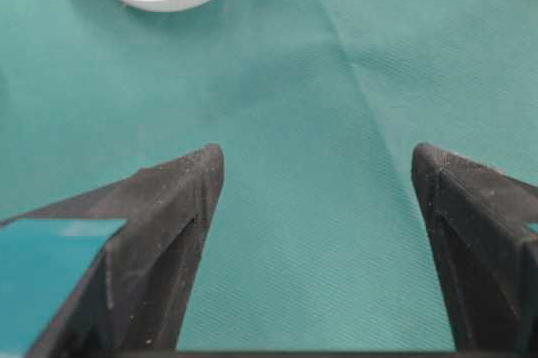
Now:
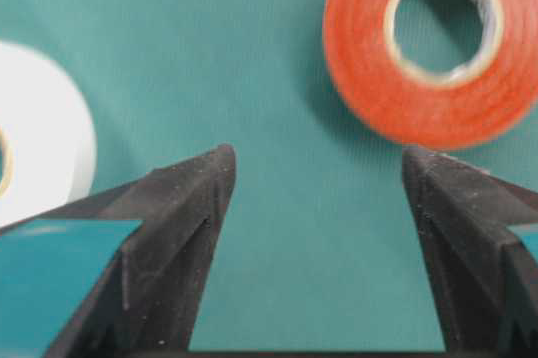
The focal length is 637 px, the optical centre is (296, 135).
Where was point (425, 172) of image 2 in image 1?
on the gripper
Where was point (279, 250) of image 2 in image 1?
[407, 46]
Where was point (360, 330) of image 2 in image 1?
[468, 131]
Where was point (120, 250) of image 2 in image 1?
on the gripper
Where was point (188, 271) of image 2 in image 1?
on the gripper
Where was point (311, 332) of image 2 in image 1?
[422, 126]
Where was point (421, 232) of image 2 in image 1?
on the gripper
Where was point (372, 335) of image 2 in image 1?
[478, 137]
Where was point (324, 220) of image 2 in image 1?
[453, 25]
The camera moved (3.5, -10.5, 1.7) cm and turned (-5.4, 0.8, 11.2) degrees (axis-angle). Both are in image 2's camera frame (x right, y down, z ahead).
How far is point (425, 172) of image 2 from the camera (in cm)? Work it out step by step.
Match in image 1: it moves with the camera, so can't triangulate
Estimated depth ≈ 13.9 cm
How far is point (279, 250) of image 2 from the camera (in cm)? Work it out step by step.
Match in image 1: (407, 46)
Lens distortion: small
Corrected for the turn = (407, 46) rotated by (5.4, -0.8, -11.2) degrees = (374, -35)
Parallax in y = -35 - 250 = -285 px
Pixels from centre = -35 - 135 = -170 px
Depth = (focal length · move down - pixels from centre · move ahead) / parallax = (637 · (-10.5) - (-170) · 1.7) / (-285) = (-6688.5 - (-289)) / (-285) = -6399.5 / (-285) = 22.5 cm
